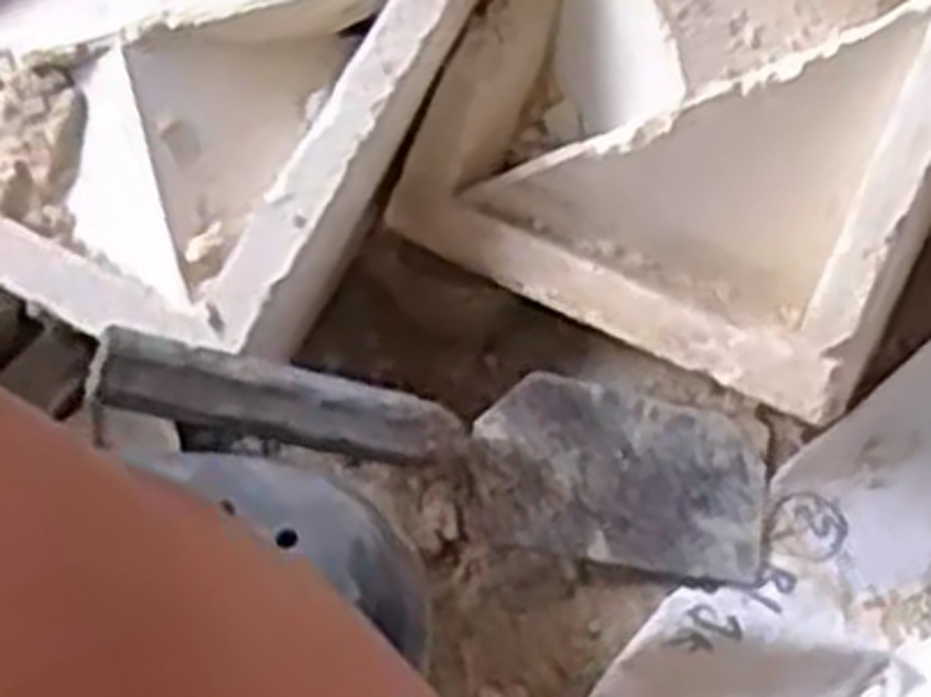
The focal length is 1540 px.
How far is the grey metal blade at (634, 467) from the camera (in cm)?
62.1
